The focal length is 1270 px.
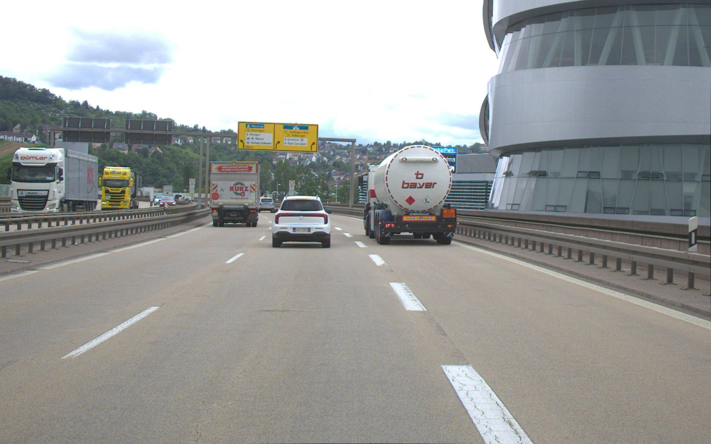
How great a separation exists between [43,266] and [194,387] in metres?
17.7

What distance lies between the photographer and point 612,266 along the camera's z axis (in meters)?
27.5

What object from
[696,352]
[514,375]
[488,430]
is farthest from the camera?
[696,352]

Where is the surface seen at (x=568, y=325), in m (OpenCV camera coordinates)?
(2.67, 1.34, 15.74)

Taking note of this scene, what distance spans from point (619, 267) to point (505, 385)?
57.3 ft

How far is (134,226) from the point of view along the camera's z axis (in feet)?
150

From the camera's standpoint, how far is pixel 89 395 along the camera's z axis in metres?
9.76

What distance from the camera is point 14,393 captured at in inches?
390

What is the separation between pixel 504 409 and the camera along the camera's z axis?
9451 mm

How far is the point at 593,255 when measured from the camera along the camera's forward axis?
30.2m

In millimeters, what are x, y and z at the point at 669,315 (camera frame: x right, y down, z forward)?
(4316, 1325, 17312)

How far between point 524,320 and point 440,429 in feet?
26.2

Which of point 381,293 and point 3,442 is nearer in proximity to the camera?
point 3,442

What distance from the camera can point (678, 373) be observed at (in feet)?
37.6

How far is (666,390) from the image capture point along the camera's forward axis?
413 inches

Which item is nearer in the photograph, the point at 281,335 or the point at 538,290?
the point at 281,335

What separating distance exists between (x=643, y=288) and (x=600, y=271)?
4.89 meters

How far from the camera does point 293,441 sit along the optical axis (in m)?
8.04

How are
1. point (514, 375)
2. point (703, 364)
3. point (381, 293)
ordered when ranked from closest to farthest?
point (514, 375), point (703, 364), point (381, 293)

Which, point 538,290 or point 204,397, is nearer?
point 204,397

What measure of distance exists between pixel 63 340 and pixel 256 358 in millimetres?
2529

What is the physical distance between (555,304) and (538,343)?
5.22m

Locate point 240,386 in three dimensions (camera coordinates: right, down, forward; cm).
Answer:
(-92, 138, 1040)
